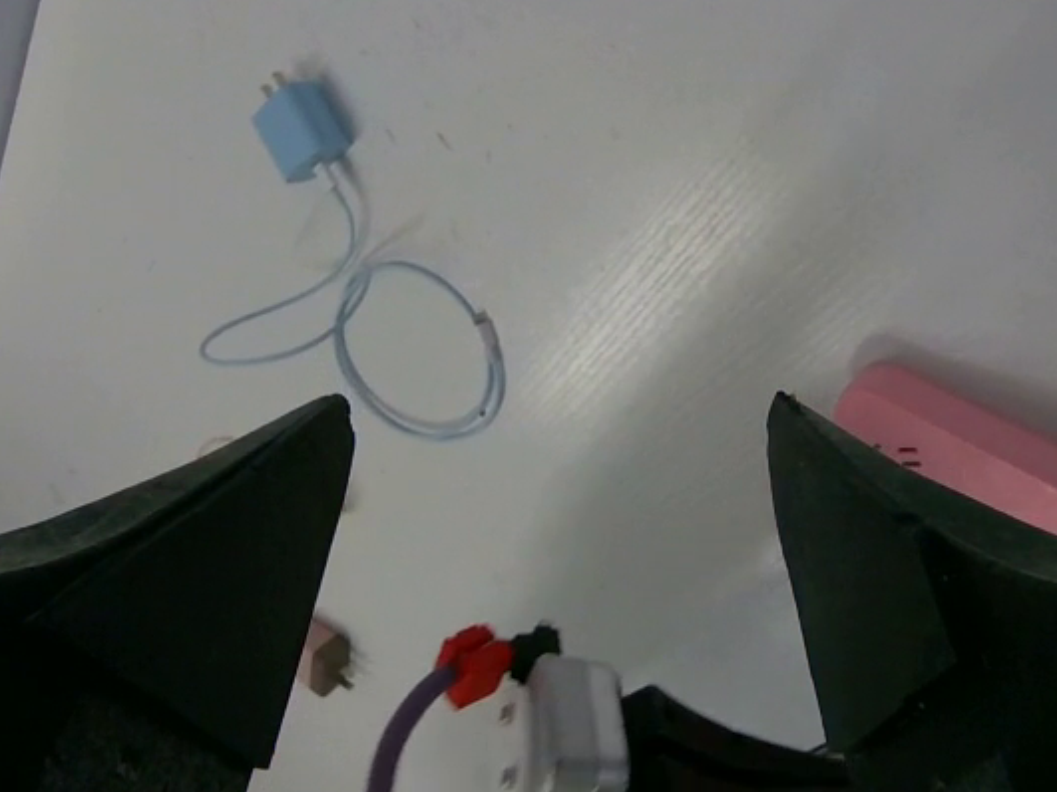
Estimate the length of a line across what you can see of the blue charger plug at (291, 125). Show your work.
Real span ~ 4.7 cm
Endpoints: (262, 142), (332, 103)
Apparent span = sqrt((332 - 262)**2 + (142 - 103)**2) = 80 px
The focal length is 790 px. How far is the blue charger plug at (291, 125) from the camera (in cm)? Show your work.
Depth = focal length * real span / apparent span = 790 * 4.7 / 80 = 46.4 cm
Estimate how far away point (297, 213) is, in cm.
48.7
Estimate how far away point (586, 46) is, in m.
0.37
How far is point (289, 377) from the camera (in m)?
0.54
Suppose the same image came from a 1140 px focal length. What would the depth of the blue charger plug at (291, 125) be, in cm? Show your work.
Depth = focal length * real span / apparent span = 1140 * 4.7 / 80 = 67.0 cm
